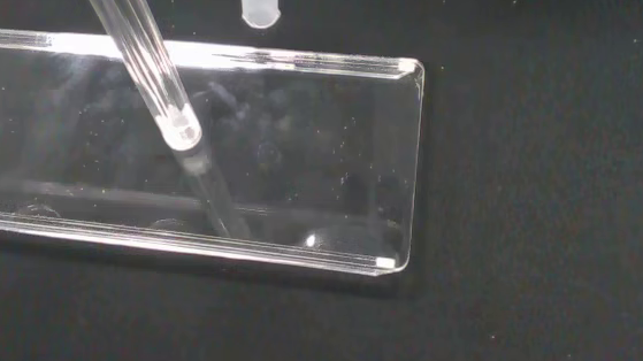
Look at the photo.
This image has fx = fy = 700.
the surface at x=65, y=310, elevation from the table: 0.0cm
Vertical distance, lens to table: 26.4cm
